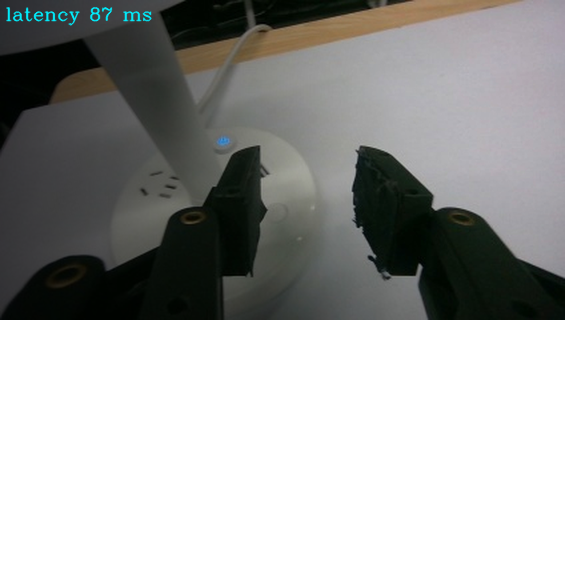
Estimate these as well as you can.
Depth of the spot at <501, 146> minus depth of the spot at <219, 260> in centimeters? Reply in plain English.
Roughly 14.2 cm farther from the camera.
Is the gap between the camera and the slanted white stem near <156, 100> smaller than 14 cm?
Yep.
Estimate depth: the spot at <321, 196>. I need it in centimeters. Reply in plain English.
About 19.1 cm from the camera.
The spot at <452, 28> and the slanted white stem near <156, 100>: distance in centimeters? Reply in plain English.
About 32.6 cm apart.
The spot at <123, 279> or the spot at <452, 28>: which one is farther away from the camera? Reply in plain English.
Probably the spot at <452, 28>.
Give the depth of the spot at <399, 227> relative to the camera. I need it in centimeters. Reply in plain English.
It's roughly 7.6 cm from the lens.
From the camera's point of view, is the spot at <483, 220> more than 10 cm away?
Nope.
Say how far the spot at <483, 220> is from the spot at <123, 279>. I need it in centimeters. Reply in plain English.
Best guess: 8.5 cm.
